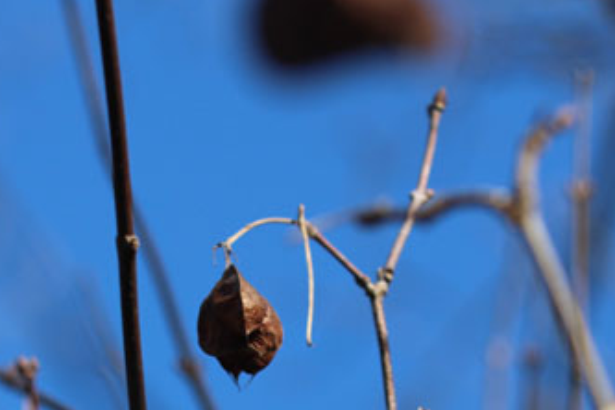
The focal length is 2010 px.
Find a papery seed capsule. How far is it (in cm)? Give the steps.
Location: (239, 325)
Opposite edges: (222, 274), (253, 373)
Apparent size = √((253 − 222)² + (373 − 274)²) = 104 px
Real size ≈ 1.3 cm
Distance from the camera = focal length × real size ÷ apparent size = 2010 × 1.3 ÷ 104 = 25.1 cm
